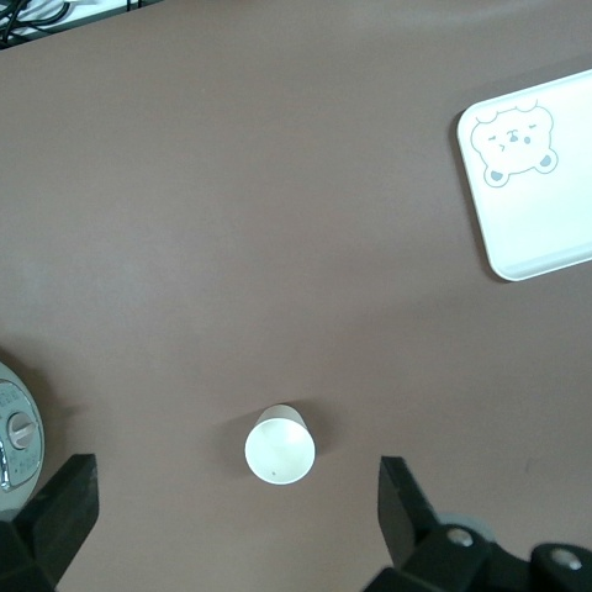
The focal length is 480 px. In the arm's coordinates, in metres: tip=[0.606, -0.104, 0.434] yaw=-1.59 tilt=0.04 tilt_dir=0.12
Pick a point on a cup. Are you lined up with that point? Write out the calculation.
Cup: pixel (280, 445)
Going straight down, the gripper lands at: (262, 334)
Offset right in the image ≈ 0.018 m
Offset up in the image ≈ -0.117 m
Image right, in the arm's axes = (cos(yaw), sin(yaw)) = (cos(-1.59), sin(-1.59)) = (-0.019, -1.000)
Image up, in the arm's axes = (-sin(yaw), cos(yaw)) = (1.000, -0.019)
Move = offset right · image right + offset up · image up = 0.018 · (-0.019, -1.000) + (-0.117) · (1.000, -0.019) = (-0.117, -0.016) m
Goal = tip + move = (0.606, -0.104) + (-0.117, -0.016) = (0.489, -0.120) m
Distance to move = √((-0.117)² + (-0.016)²) = 0.118 m
Lined up (within 0.02 m)? 0.118 ≥ 0.02, so no
